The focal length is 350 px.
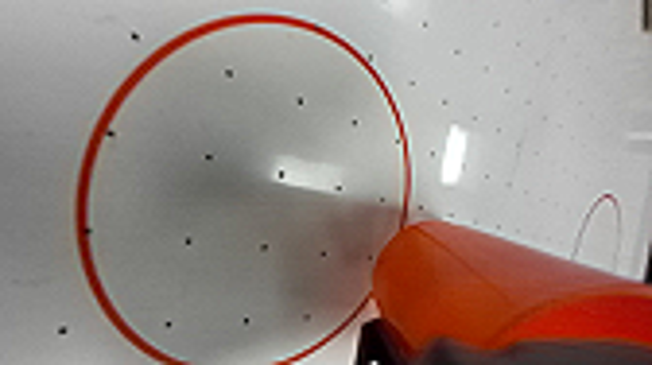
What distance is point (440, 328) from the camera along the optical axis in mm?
95

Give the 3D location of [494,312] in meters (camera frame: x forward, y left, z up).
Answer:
(0.086, -0.041, -0.032)

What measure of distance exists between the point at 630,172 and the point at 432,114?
0.322 meters

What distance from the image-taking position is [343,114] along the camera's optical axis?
0.132 m

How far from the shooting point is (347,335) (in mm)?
150

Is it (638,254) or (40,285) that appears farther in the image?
(638,254)

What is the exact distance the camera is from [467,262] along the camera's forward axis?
114mm

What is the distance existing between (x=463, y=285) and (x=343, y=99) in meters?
0.075

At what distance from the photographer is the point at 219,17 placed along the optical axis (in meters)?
0.101

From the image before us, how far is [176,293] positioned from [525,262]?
0.351 ft

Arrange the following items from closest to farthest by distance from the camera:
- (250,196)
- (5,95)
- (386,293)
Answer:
(5,95), (250,196), (386,293)

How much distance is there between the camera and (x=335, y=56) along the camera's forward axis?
0.413 ft

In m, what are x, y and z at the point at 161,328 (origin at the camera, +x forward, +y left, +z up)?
(0.104, 0.049, -0.043)

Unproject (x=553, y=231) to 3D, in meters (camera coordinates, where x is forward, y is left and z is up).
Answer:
(0.260, -0.168, -0.036)

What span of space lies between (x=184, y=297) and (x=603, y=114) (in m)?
0.337

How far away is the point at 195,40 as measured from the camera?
98 mm

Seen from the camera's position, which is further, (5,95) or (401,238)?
(401,238)

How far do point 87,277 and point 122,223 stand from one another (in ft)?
0.052

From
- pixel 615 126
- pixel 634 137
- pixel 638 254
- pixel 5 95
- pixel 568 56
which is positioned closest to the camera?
pixel 5 95

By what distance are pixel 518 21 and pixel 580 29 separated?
8.3 cm

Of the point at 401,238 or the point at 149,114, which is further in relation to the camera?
the point at 401,238

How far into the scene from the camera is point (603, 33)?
264 millimetres

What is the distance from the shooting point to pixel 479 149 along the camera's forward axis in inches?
7.39
